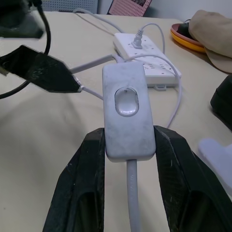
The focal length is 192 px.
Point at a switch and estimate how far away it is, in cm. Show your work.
Location: (127, 114)
Opposite edges: (124, 62), (131, 159)
Span in the image = √((131 − 124)² + (159 − 62)²) = 97 px
Physical span ≈ 5.2 cm
Depth = focal length × physical span / span in the image = 192 × 5.2 / 97 = 10.3 cm
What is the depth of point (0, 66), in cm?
15.2
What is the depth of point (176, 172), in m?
0.066
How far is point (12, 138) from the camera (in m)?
0.218
